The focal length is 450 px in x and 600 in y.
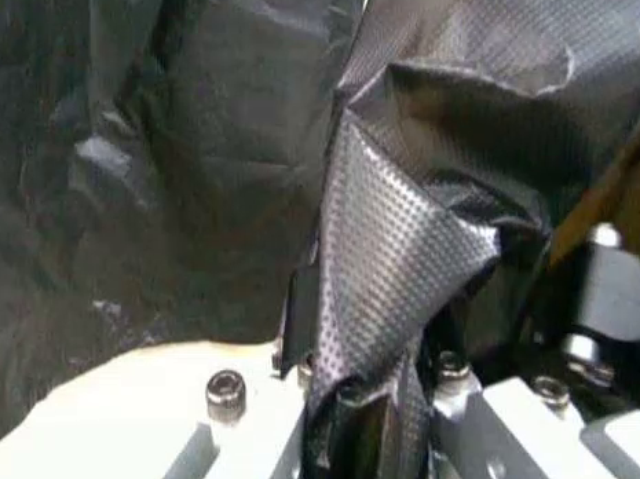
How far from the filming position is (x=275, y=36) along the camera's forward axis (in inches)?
12.35

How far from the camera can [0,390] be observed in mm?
265

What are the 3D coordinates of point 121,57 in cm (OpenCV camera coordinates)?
(-12.4, -8.6, 28.0)

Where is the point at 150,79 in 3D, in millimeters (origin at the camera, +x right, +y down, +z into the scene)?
(-111, -79, 293)

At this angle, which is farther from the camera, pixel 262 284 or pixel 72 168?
pixel 262 284

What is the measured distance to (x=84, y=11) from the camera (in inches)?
10.09

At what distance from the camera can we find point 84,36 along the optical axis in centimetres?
26.0

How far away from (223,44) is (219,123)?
4.0cm

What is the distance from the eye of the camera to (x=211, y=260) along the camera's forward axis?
0.347m

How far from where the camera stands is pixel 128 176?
0.998ft

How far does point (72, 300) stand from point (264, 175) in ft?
0.486

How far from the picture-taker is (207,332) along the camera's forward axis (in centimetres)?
36.2

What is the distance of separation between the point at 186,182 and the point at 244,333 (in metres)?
0.110

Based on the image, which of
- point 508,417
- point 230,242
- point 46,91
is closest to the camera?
point 508,417

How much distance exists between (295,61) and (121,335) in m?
0.198

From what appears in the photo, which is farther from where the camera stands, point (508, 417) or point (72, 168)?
point (72, 168)

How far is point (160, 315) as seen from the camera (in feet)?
1.123

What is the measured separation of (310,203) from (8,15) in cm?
21.4

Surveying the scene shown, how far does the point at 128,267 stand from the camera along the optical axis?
0.318m

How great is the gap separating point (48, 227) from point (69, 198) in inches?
0.70

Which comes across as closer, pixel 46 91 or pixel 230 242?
pixel 46 91

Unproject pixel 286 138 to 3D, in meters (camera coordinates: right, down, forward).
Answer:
(-0.024, -0.057, 0.340)

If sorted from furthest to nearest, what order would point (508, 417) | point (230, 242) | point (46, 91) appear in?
point (230, 242) → point (46, 91) → point (508, 417)
